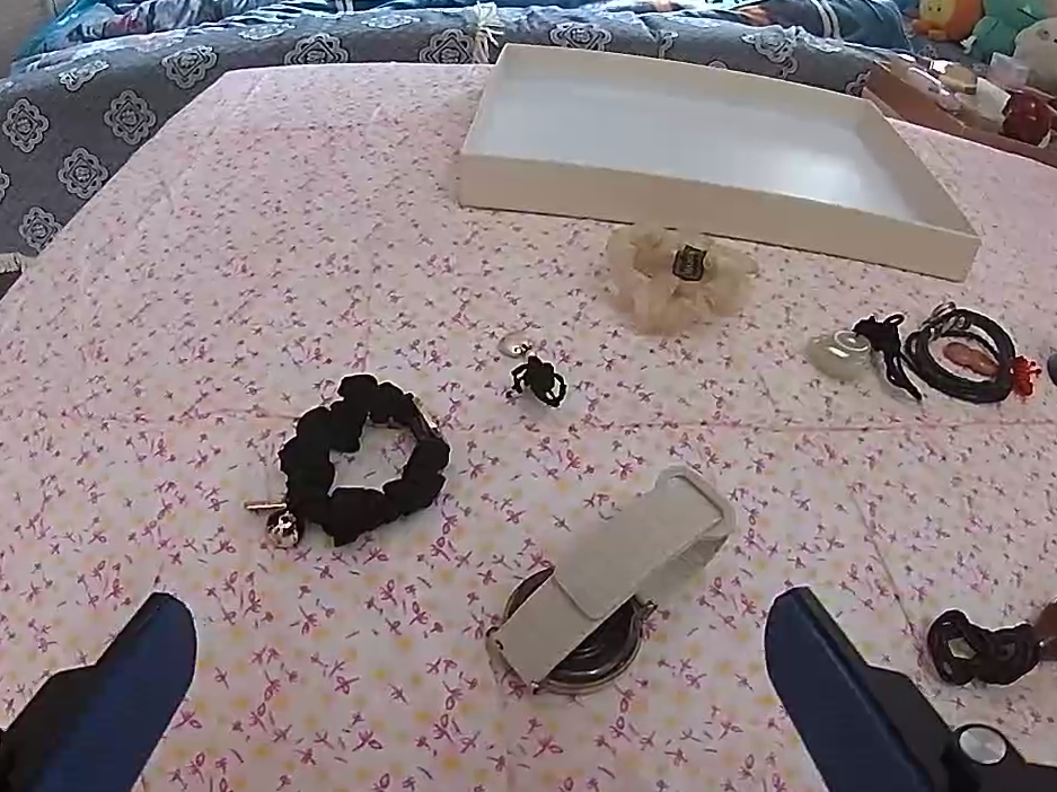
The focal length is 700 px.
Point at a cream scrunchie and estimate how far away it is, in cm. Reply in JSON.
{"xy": [660, 304], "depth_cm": 31.5}
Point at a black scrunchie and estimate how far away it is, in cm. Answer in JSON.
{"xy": [328, 431], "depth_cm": 25.7}
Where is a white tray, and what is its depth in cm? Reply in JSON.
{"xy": [591, 135], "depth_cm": 47.3}
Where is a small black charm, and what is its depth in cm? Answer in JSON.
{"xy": [535, 375], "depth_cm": 28.6}
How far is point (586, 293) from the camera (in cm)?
33.8
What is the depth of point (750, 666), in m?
0.20
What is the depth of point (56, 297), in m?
0.34
